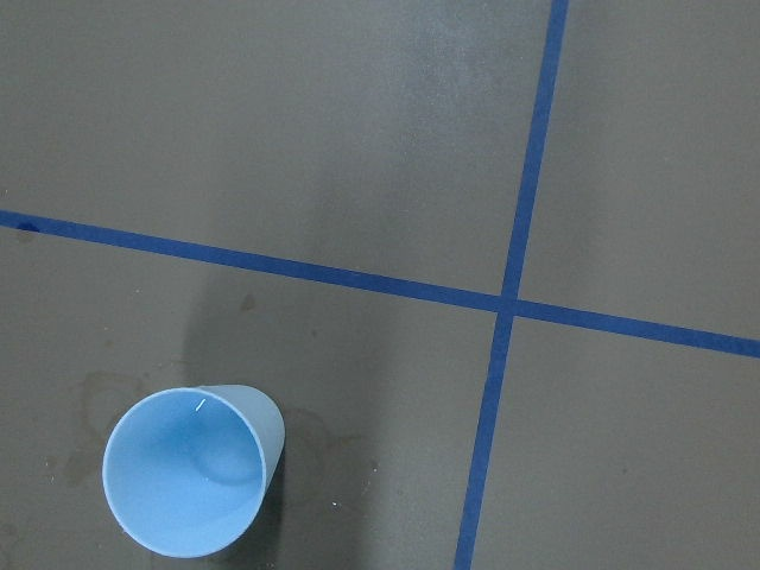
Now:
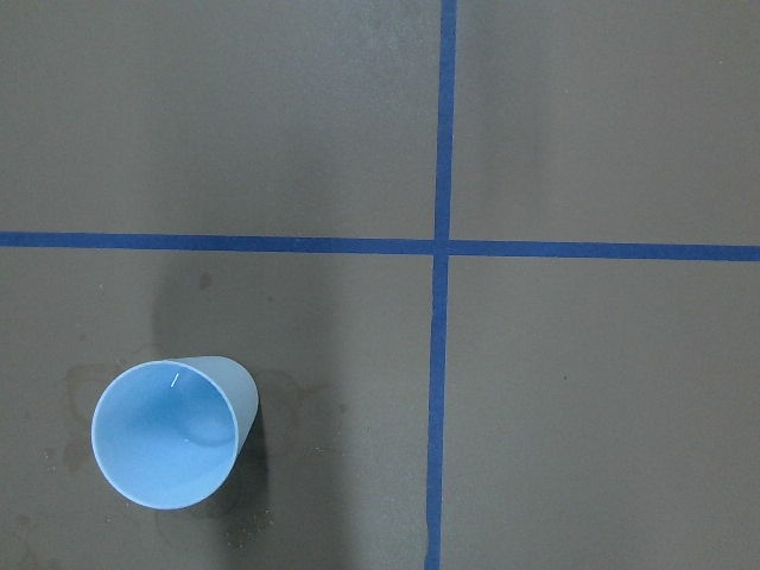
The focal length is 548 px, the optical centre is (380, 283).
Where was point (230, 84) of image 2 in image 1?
[309, 101]
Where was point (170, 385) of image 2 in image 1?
[193, 412]
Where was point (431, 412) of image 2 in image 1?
[470, 485]
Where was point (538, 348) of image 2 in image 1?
[598, 432]
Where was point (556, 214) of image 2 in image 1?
[637, 289]
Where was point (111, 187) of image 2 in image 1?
[166, 188]
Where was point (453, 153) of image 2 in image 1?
[534, 207]
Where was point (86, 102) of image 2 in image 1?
[155, 98]
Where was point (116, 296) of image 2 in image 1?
[152, 304]
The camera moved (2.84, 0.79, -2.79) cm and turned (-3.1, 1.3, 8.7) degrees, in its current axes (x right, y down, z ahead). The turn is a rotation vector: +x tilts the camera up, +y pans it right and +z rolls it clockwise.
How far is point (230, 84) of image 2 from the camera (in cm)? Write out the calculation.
In image 1: (309, 101)
Lens distortion: small
Without the rotation = (309, 101) rotated by (3.1, -1.3, -8.7) degrees = (265, 81)
Disparity in x = 265 - 230 = 35 px
Pixels from centre = 265 - 380 = -115 px
Depth = (focal length * move right - pixels from centre * move ahead) / disparity = (548 * 2.84 - (-115) * (-2.79)) / 35 = (1556.32 - 320.85) / 35 = 1235.47 / 35 = 35.3 cm
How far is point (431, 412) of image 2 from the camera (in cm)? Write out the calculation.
In image 1: (470, 485)
Lens distortion: small
Without the rotation = (470, 485) rotated by (3.1, -1.3, -8.7) degrees = (482, 437)
Disparity in x = 482 - 431 = 51 px
Pixels from centre = 482 - 380 = 102 px
Depth = (focal length * move right - pixels from centre * move ahead) / disparity = (548 * 2.84 - 102 * (-2.79)) / 51 = (1556.32 - (-284.58)) / 51 = 1840.9 / 51 = 36.1 cm
